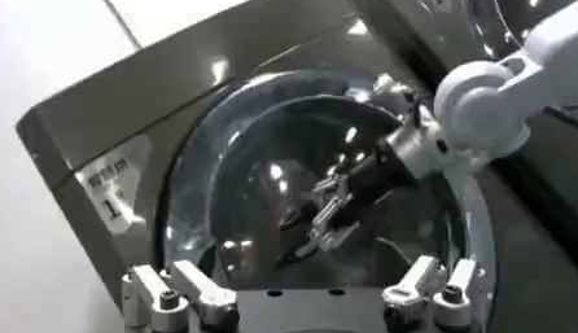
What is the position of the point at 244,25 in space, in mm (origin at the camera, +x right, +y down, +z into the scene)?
(-83, -261, 775)

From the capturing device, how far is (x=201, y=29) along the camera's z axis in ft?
2.478

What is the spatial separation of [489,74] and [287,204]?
366 millimetres

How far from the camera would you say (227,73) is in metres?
0.733

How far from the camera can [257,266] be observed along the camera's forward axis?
2.140ft

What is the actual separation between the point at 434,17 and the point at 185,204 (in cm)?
62.1

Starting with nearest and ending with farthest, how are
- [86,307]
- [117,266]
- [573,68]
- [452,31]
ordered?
1. [573,68]
2. [117,266]
3. [452,31]
4. [86,307]

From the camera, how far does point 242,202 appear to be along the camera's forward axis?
68.4 cm

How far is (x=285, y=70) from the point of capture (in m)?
0.751

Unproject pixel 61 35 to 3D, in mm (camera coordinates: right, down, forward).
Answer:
(-802, -462, 1460)

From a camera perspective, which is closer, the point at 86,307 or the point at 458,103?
the point at 458,103

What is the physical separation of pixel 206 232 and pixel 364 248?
9.69 inches

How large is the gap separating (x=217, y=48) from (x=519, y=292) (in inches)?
25.75

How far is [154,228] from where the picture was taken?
2.066ft

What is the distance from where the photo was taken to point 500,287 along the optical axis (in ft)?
2.331

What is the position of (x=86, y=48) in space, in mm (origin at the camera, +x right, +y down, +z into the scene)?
(-714, -415, 1462)

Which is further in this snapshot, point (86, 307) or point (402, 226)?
point (86, 307)

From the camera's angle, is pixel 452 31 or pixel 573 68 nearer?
pixel 573 68

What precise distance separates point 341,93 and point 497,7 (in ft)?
1.525

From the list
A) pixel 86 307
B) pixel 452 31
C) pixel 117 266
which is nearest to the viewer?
pixel 117 266

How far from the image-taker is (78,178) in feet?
2.066

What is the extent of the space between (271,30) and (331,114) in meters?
0.204

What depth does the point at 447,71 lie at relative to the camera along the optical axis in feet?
2.700
